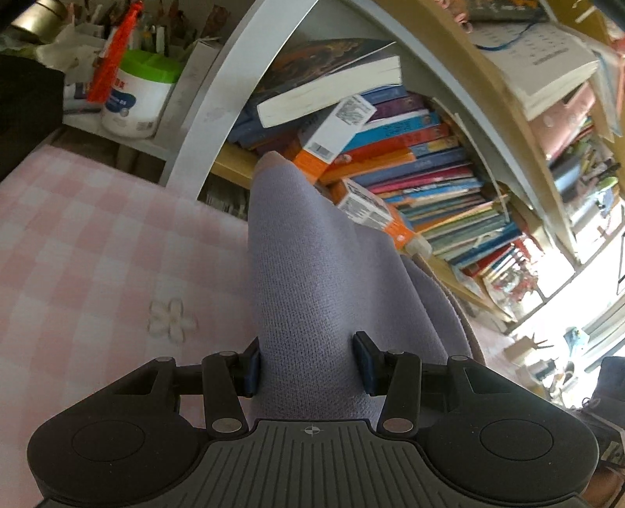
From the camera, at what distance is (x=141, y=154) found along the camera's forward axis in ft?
1.010

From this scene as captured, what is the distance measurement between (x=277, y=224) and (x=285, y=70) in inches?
9.00

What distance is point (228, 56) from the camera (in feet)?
0.638

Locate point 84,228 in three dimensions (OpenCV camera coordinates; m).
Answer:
(-0.186, -0.034, 0.182)

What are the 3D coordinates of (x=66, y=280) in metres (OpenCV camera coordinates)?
(-0.172, 0.007, 0.149)

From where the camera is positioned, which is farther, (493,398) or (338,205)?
(338,205)

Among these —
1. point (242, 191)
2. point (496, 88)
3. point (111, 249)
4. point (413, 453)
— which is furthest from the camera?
point (242, 191)

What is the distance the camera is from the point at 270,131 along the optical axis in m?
0.333

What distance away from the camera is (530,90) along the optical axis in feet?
0.728

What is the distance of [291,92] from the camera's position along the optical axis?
22.3 cm

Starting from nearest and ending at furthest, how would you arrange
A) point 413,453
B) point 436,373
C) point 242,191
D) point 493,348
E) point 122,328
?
point 413,453 → point 436,373 → point 122,328 → point 242,191 → point 493,348

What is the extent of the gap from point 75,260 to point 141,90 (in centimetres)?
20.9

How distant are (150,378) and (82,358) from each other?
102mm

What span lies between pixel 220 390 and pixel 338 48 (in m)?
0.349

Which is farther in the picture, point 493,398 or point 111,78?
point 111,78

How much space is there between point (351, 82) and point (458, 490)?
300 millimetres

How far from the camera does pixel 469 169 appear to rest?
1.358 feet

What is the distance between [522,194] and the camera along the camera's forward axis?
597 mm

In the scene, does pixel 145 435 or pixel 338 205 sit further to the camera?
pixel 338 205

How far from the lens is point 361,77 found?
0.239m

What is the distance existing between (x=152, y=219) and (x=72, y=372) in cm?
15.9

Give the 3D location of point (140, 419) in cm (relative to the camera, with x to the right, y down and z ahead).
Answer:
(-4.2, 3.7, 5.5)

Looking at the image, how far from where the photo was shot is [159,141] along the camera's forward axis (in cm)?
30.1
